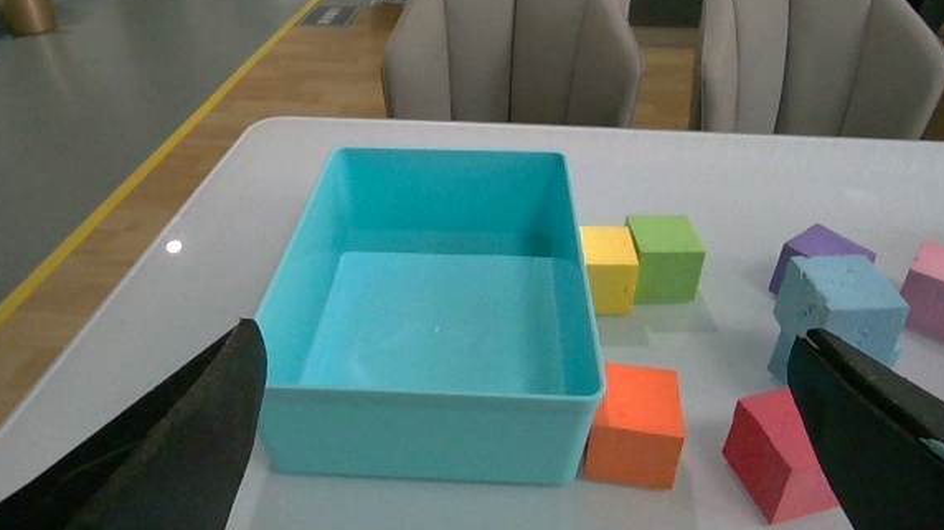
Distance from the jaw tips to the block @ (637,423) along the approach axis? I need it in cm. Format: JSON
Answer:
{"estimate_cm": 22.3}
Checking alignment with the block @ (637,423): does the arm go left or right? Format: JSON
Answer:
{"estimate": "right"}
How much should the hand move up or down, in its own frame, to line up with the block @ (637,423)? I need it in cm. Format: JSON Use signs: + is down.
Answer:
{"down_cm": 26.5}
